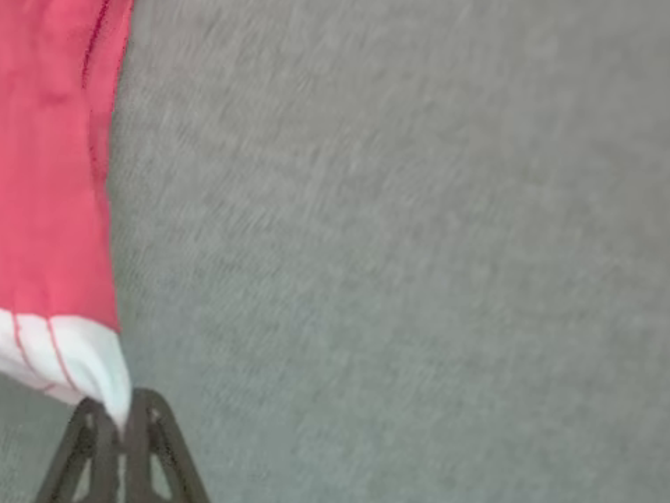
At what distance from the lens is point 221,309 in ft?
0.541

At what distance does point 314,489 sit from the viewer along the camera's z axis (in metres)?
0.167

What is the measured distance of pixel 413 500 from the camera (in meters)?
0.173

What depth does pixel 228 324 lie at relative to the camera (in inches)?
6.48

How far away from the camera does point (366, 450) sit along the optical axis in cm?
17.2
